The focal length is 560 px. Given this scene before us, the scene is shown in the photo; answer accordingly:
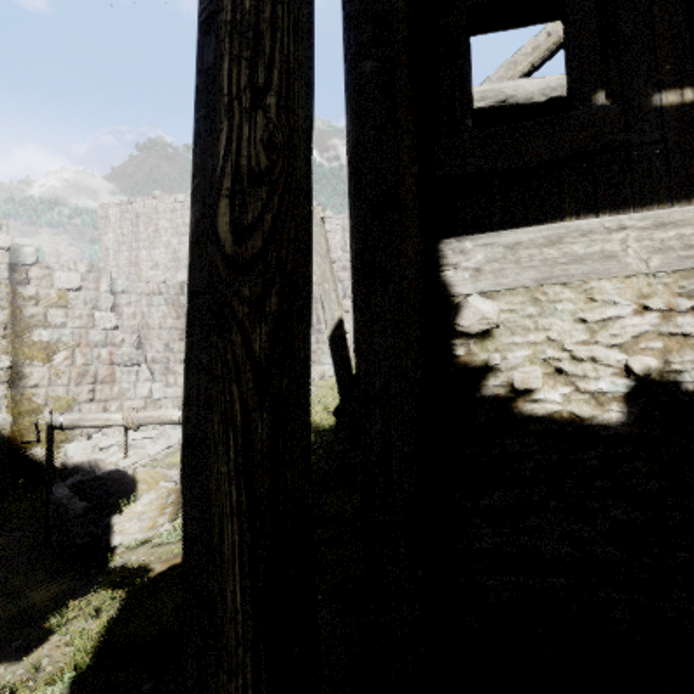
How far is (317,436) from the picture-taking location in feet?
44.1

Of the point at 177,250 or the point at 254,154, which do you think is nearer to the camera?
the point at 254,154

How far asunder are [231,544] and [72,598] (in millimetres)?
7103

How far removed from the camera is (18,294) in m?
14.2

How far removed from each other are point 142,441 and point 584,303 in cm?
1412

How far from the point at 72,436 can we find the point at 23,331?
112 inches

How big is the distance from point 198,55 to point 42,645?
22.1ft

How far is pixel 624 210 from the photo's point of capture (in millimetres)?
3535

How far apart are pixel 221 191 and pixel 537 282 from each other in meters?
2.48

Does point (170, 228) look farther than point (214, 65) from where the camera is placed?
Yes

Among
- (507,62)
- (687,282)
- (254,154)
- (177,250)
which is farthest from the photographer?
(177,250)

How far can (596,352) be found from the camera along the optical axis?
3608 mm

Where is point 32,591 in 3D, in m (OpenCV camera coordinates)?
(-3.97, 3.15, 7.98)

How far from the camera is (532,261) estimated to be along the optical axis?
372 cm

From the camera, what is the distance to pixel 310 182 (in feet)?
6.93

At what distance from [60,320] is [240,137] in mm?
14589

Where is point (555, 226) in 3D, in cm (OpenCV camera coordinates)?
(144, -83, 367)

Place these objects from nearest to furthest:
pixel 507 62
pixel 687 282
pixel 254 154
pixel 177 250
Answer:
pixel 254 154 < pixel 687 282 < pixel 507 62 < pixel 177 250

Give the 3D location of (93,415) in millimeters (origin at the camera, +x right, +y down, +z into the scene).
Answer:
(-4041, 1107, 9902)

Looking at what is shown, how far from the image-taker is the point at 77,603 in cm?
728

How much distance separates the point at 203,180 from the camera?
6.52 ft

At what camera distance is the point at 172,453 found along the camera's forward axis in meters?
15.2

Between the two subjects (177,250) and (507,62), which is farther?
(177,250)
